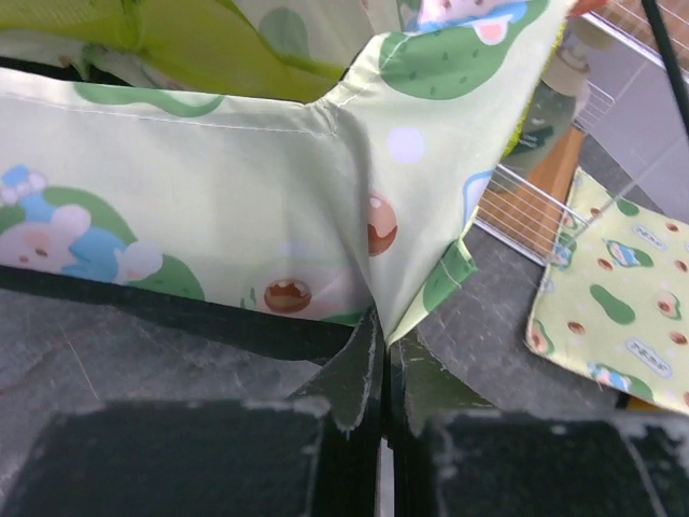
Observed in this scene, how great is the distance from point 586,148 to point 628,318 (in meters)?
0.338

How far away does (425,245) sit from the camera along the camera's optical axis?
117mm

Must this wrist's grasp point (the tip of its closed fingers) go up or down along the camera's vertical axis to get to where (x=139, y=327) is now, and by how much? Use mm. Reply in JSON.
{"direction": "down", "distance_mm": 33}

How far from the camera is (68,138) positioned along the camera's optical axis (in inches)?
5.67

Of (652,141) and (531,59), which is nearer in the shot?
(531,59)

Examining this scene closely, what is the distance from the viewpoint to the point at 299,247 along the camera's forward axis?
0.140 metres

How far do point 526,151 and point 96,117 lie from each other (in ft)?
1.441

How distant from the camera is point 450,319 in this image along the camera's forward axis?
442 millimetres

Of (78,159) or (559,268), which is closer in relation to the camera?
(78,159)

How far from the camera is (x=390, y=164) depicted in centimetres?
11.6

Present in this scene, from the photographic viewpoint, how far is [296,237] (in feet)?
0.456

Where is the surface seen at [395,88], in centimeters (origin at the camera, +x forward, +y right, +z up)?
(11.8, 1.3, 4.3)

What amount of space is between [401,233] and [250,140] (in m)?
0.051

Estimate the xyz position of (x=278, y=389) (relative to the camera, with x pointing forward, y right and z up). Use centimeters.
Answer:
(36.3, -4.9, -10.0)

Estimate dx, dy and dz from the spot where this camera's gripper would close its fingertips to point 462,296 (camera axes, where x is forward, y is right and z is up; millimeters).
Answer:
(312, 105, -20)

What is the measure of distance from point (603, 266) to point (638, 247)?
0.077 m

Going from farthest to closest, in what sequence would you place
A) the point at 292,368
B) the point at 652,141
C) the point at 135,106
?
the point at 652,141 > the point at 292,368 > the point at 135,106

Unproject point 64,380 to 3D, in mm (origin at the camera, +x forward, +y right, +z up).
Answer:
(330, -186, -82)

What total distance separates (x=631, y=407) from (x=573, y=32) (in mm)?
365

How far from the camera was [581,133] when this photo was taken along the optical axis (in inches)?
27.18

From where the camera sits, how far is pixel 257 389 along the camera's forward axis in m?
0.359

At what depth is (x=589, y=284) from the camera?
19.32 inches

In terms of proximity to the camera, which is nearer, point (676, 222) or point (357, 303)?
point (357, 303)

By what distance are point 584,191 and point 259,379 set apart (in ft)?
1.605

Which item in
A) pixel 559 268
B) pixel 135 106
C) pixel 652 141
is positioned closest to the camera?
pixel 135 106

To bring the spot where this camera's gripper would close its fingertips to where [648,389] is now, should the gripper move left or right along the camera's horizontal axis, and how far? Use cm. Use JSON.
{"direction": "right", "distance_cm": 26.7}

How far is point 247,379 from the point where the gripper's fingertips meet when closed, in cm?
24.1
